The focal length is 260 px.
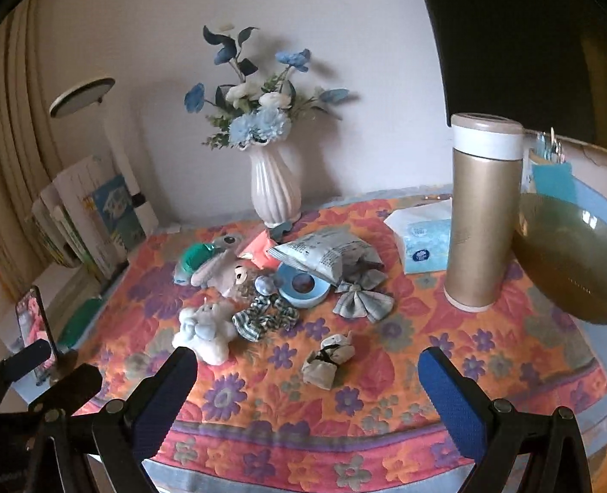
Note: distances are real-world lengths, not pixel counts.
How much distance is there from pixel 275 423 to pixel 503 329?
0.249 m

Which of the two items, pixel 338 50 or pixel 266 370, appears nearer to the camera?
pixel 266 370

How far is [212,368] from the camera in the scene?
0.259 metres

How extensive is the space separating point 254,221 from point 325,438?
45.0cm

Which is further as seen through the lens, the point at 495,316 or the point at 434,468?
the point at 495,316

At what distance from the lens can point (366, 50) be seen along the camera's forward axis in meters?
0.414

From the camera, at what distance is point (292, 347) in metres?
0.265

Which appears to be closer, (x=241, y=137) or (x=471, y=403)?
(x=471, y=403)

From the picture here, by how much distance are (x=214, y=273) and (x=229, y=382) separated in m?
0.141

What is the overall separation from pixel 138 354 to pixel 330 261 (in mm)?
288

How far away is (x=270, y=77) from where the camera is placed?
451mm

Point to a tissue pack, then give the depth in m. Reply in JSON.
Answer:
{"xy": [423, 235], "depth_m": 0.286}

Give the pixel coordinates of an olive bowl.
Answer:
[580,264]

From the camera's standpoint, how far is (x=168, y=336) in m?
0.313

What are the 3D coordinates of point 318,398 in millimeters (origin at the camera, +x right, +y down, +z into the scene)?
(14, 135, 207)

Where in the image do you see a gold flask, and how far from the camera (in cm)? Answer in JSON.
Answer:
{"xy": [480, 218], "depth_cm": 19.5}

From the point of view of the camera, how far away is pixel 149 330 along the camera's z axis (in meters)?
0.330

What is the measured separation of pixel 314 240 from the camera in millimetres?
298

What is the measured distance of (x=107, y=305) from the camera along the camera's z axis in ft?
1.346

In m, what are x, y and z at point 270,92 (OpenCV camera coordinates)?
(-0.060, -0.283, 0.421)
